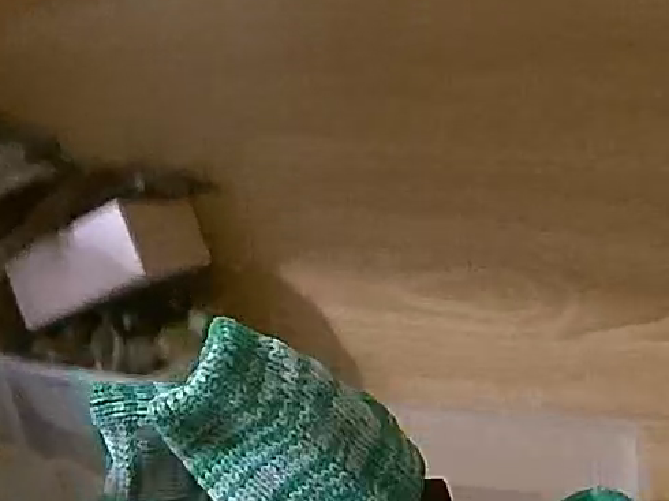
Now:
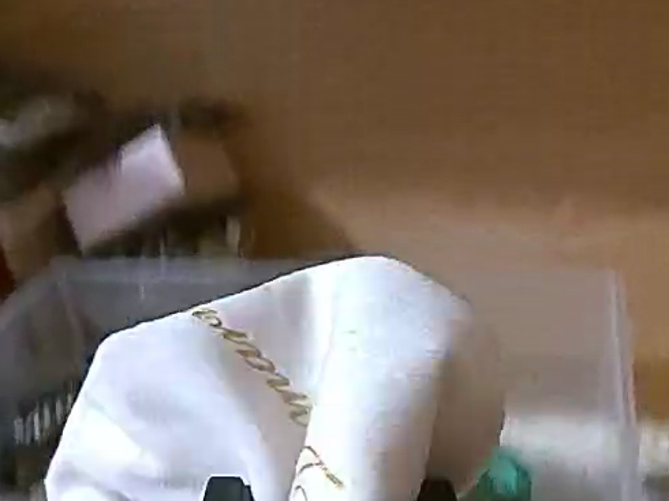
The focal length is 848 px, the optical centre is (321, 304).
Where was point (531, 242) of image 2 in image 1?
[531, 344]
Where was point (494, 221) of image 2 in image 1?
[492, 320]
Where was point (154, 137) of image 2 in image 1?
[112, 210]
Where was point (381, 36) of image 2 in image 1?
[377, 105]
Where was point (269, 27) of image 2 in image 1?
[249, 86]
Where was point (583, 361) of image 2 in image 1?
out of view
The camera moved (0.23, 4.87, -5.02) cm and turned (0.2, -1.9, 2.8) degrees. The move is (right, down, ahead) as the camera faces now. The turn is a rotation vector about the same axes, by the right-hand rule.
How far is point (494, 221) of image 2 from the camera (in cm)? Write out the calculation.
Match in image 1: (492, 320)
Lens distortion: small
With the camera's turn undone = (492, 320) rotated by (-0.2, 1.9, -2.8) degrees = (522, 314)
Shift in y = 314 − 221 = 93 px
Pixels from centre = 314 − 304 = 10 px
Depth = (focal length × move down − pixels from centre × move ahead) / shift = (848 × 4.87 − 10 × (-5.02)) / 93 = (4129.76 − (-50.2)) / 93 = 4179.96 / 93 = 44.9 cm
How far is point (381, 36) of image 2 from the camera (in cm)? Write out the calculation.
Match in image 1: (377, 105)
Lens distortion: too large to triangulate
Depth ≈ 41.7 cm
